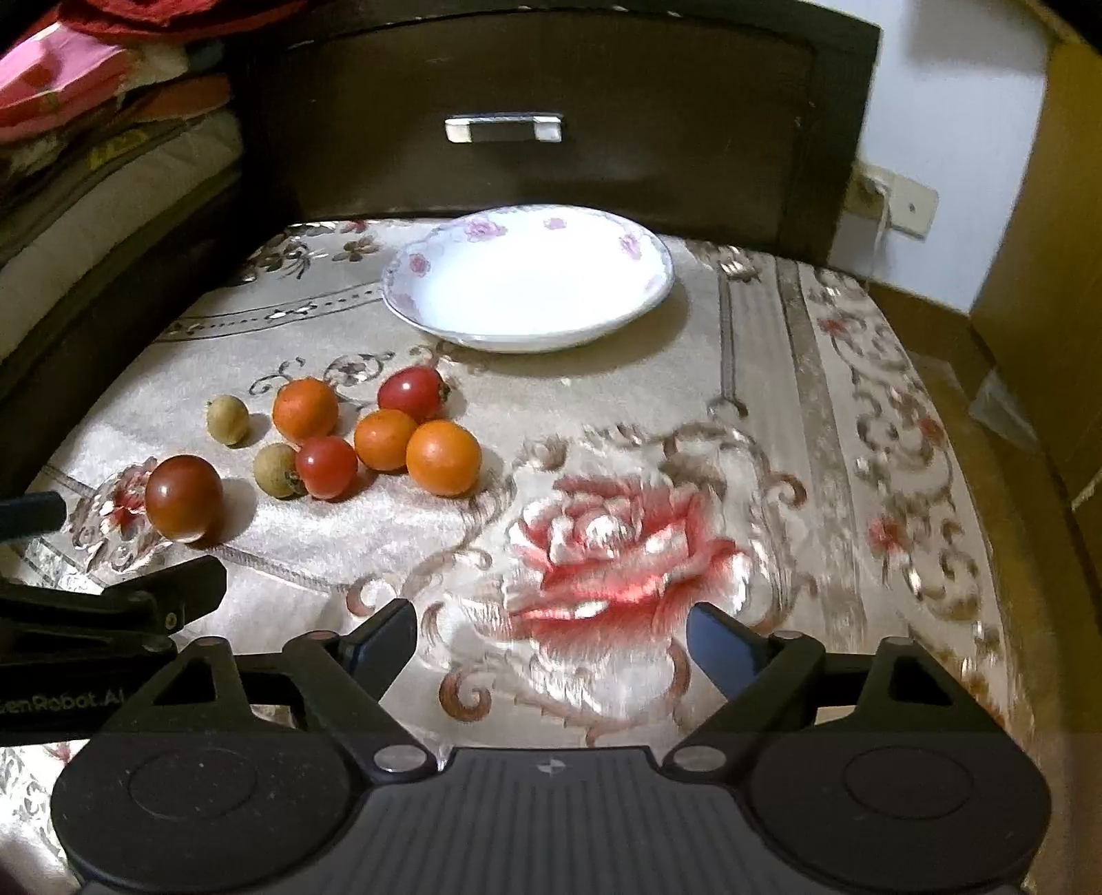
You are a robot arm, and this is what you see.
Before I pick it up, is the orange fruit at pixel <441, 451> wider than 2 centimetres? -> Yep.
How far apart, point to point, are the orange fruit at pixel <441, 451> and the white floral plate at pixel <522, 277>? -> Around 17 centimetres.
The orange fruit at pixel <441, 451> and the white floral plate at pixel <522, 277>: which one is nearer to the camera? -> The orange fruit.
